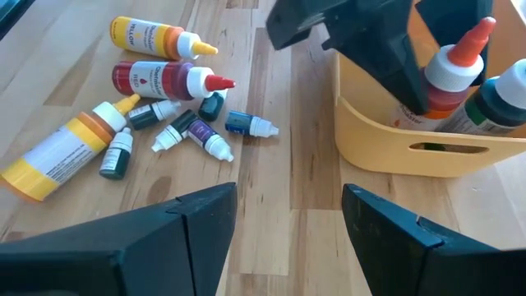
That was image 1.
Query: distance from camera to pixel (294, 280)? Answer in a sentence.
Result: From the viewpoint of this photo, pixel (294, 280) is 18.9 centimeters away.
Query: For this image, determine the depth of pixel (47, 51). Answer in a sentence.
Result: The camera sees pixel (47, 51) at a depth of 31.9 centimeters.
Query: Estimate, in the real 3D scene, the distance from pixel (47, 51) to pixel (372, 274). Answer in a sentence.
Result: From pixel (47, 51) to pixel (372, 274) it is 41.2 centimeters.
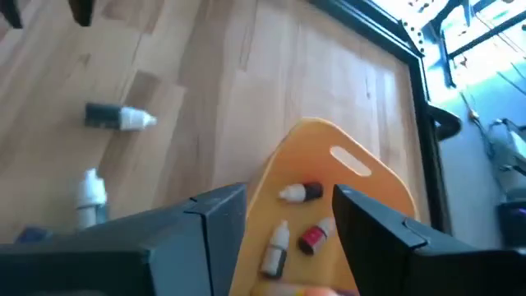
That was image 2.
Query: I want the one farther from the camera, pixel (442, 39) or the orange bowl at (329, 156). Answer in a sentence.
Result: Of pixel (442, 39) and the orange bowl at (329, 156), the camera is farther from pixel (442, 39).
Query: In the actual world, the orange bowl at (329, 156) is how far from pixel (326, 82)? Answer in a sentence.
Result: The segment joining the orange bowl at (329, 156) and pixel (326, 82) has a length of 15.2 centimeters.
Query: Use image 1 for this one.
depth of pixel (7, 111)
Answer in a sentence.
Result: The depth at pixel (7, 111) is 27.2 centimeters.
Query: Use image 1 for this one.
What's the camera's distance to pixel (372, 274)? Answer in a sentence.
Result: Pixel (372, 274) has a depth from the camera of 8.4 centimeters.
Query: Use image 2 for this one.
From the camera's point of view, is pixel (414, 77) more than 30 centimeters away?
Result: yes
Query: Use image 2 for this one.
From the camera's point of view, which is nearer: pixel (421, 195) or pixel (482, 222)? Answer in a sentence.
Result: Comparing pixel (421, 195) and pixel (482, 222), the smaller distance from the camera belongs to pixel (421, 195).
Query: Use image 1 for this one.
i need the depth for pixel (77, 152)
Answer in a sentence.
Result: The estimated depth of pixel (77, 152) from the camera is 21.7 centimeters.
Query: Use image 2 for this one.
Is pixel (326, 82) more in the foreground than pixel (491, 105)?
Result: yes
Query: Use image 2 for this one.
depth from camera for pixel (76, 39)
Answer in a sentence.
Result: In camera coordinates, pixel (76, 39) has a depth of 21.7 centimeters.
